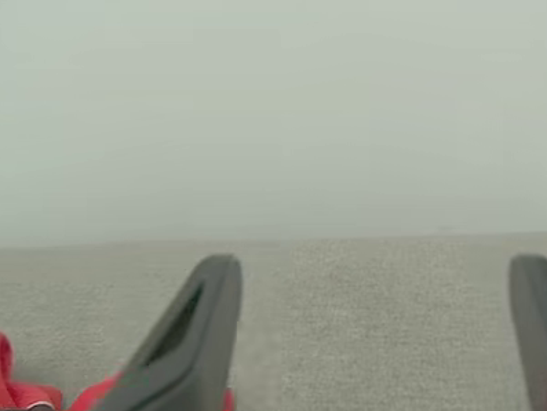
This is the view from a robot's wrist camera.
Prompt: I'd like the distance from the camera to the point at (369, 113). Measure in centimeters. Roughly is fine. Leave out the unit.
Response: 64

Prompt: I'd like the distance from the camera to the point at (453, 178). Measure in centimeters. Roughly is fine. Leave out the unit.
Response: 65

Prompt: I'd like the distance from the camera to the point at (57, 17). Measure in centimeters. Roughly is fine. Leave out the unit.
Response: 66

